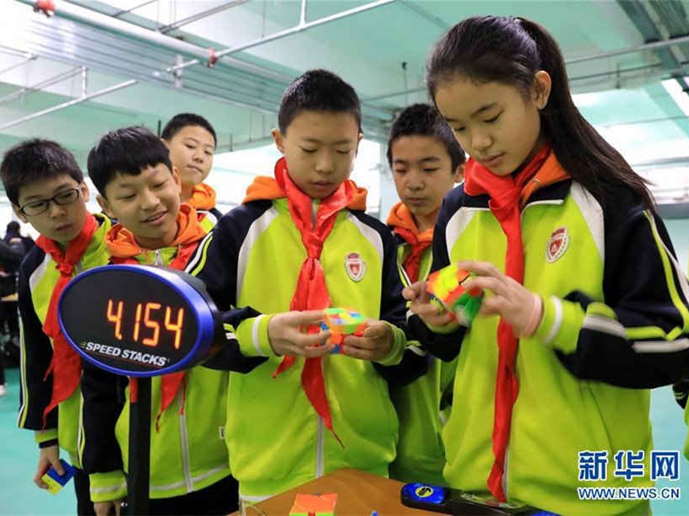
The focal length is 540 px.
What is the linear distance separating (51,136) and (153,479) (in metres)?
8.74

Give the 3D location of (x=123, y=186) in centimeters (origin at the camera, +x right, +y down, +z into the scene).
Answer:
(-62, -20, 152)

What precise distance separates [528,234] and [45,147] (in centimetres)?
148

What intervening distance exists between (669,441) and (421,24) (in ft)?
14.5

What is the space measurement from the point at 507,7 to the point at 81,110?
21.1 ft

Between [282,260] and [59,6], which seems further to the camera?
[59,6]

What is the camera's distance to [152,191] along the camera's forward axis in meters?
1.54

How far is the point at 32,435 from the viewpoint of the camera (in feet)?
13.3

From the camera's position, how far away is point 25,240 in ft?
23.3

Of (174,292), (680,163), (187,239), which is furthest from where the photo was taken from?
(680,163)

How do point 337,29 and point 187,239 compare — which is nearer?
point 187,239

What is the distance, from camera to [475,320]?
110cm

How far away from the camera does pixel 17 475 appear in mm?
3334

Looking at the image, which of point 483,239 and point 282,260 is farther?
point 282,260

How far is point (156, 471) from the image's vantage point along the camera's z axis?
4.78 feet

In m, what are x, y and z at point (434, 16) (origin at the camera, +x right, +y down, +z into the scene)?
(0.91, -2.45, 5.50)

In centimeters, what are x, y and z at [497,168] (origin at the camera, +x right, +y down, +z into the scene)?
(29, -17, 104)

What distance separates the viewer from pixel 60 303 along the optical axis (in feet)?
2.64

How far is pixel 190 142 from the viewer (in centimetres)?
250

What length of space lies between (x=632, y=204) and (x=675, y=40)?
16.1ft

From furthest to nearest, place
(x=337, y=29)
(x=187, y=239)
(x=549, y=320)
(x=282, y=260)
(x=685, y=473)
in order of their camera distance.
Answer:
(x=337, y=29), (x=685, y=473), (x=187, y=239), (x=282, y=260), (x=549, y=320)

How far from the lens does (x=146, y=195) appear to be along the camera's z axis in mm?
1516

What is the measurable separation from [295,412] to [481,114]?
2.51ft
